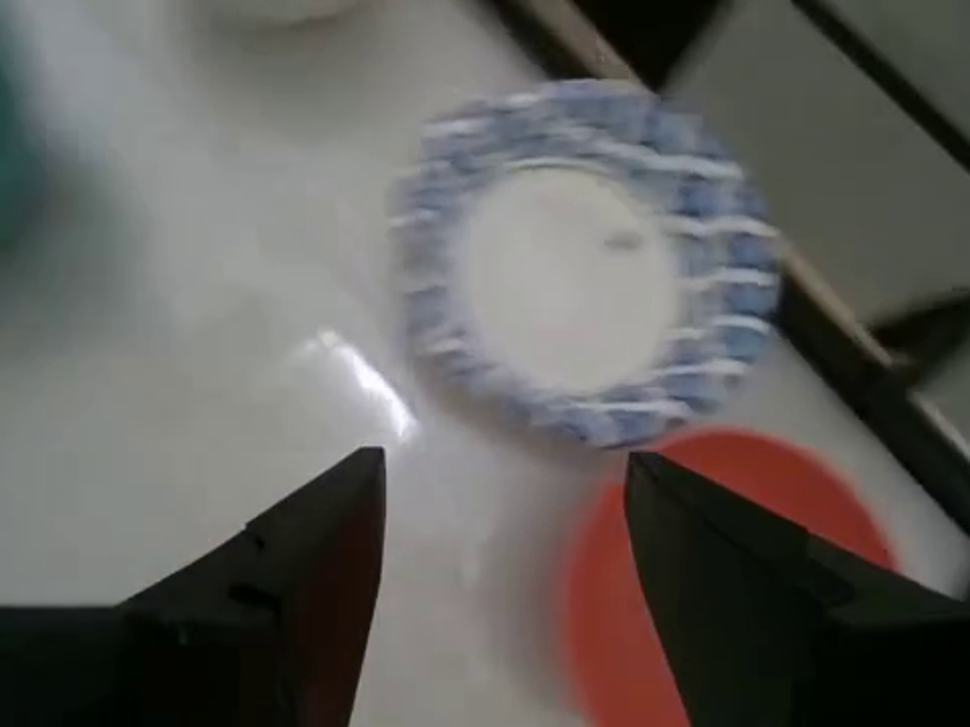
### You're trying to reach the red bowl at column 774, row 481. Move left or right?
Right.

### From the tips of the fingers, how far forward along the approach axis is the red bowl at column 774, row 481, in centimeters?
About 16.6 cm.

